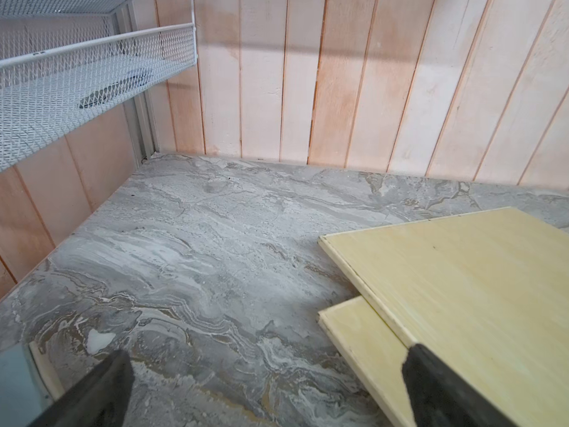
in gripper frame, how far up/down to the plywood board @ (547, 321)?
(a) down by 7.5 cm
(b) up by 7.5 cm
(a)

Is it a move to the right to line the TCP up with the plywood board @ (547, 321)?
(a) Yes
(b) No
(a)

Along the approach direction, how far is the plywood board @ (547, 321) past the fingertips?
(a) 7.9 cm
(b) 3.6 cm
(a)

